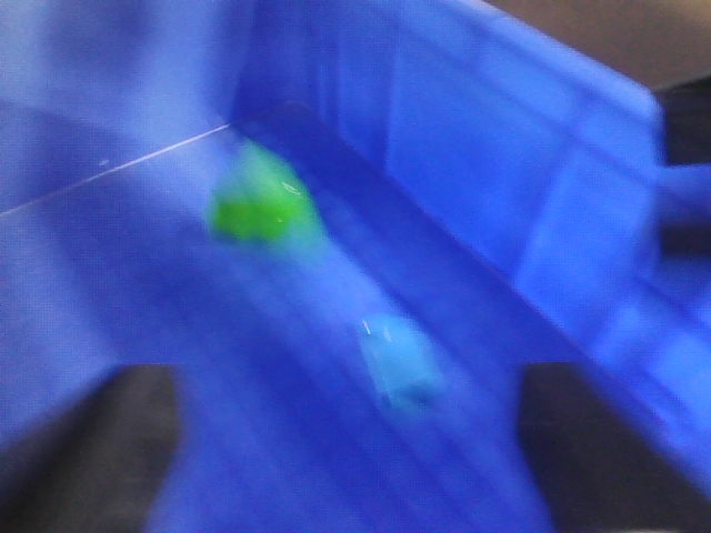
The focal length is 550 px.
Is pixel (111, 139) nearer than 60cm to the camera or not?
yes

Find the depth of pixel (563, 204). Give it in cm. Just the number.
29.8

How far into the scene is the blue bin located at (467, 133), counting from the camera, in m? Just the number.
0.334

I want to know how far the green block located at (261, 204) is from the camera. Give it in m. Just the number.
0.373

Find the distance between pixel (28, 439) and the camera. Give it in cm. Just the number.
8.3

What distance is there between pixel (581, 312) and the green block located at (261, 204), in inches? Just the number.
8.3

